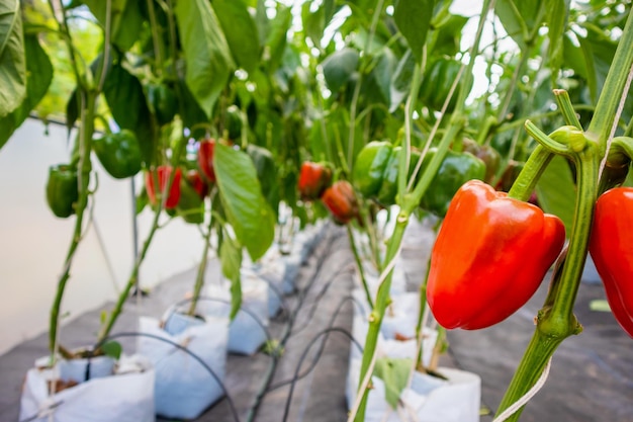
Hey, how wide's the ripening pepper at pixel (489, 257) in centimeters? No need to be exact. Something like 8 cm.
